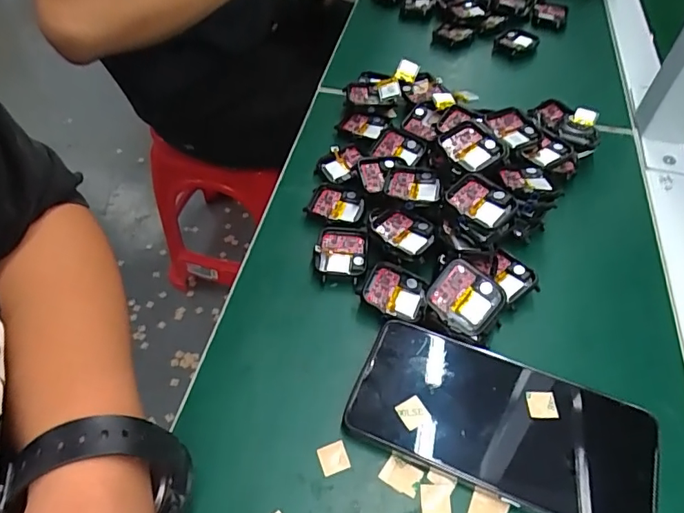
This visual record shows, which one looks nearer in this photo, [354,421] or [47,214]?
[354,421]

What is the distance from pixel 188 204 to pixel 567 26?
1.031 metres

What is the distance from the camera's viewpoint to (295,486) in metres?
0.273

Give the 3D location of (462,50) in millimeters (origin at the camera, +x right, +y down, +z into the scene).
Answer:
(132, -225, 549)

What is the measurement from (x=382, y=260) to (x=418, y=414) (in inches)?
4.22

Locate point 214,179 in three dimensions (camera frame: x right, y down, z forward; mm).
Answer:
(-230, -139, 906)

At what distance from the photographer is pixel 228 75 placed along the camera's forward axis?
695mm

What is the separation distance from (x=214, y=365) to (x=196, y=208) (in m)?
1.100

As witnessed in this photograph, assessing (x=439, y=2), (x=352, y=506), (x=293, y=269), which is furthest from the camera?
(x=439, y=2)

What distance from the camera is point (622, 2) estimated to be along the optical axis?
606mm

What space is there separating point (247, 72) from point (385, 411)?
0.547 metres

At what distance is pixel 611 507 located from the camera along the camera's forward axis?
248 mm

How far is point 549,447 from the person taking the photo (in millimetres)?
270

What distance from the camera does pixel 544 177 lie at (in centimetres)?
36.9

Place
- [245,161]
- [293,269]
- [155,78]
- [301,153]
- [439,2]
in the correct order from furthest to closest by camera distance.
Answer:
[245,161]
[155,78]
[439,2]
[301,153]
[293,269]

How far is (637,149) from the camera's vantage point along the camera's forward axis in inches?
17.58

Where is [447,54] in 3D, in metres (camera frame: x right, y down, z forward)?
(0.113, -0.218, 0.541)

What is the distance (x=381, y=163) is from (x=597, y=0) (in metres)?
0.448

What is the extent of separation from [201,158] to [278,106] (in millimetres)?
207

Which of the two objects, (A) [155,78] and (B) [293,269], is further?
(A) [155,78]

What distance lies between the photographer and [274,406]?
300mm

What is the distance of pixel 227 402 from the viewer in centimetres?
30.2

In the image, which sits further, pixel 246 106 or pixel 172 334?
pixel 172 334
